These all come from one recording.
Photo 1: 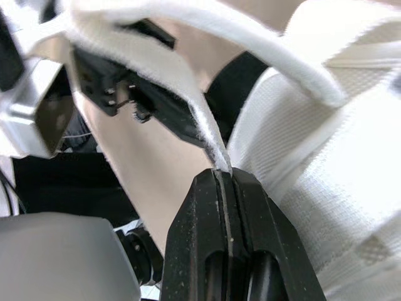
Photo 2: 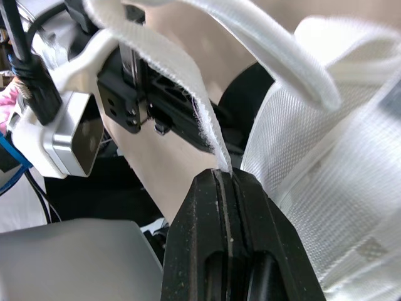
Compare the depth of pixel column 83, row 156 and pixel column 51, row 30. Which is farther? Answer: pixel column 51, row 30
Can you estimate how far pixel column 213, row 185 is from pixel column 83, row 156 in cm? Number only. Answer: 9.5
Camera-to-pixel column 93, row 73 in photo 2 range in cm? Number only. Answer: 15.0
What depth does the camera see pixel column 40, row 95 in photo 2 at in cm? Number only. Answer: 11.2
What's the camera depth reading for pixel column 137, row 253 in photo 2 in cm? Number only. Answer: 30.3
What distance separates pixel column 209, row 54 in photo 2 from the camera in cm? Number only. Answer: 19.3
